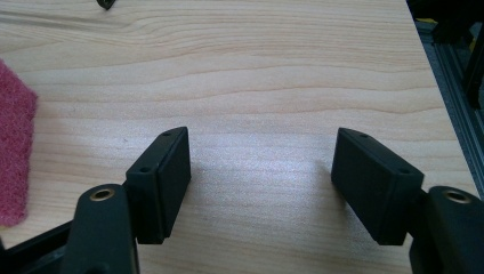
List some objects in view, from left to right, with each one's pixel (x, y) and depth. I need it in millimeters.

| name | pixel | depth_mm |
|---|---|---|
| pink sponge | [17, 102] | 111 |
| small black object | [104, 228] | 61 |
| small black object | [445, 225] | 61 |

